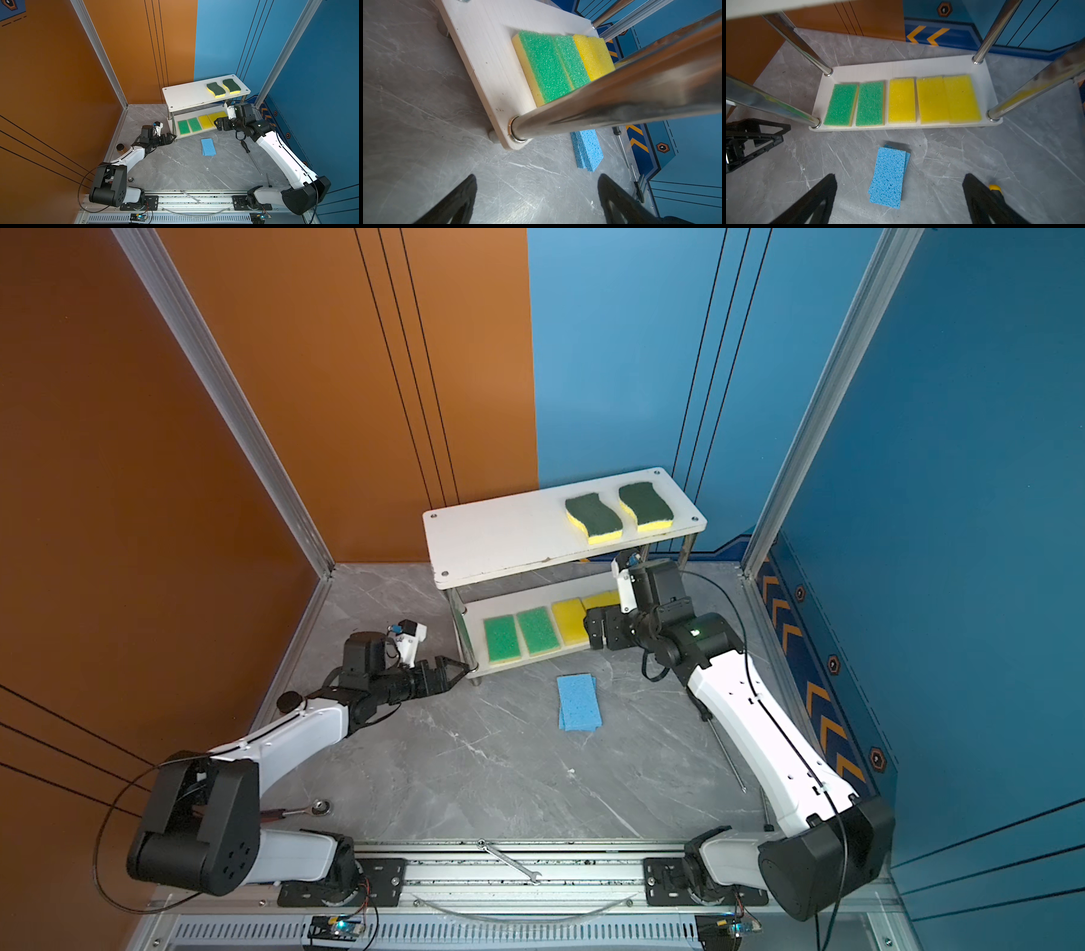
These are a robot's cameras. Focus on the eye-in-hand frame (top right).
**Question:** how wide would u say the shelf near [900, 66] is
Measure in m. Reply in plain English.
**Answer:** For the shelf near [900, 66], the width is 0.198 meters.

**Question:** how long is the shelf near [900, 66]
Measure in m. Reply in plain English.
**Answer:** The physical length of the shelf near [900, 66] comes to roughly 0.500 meters.

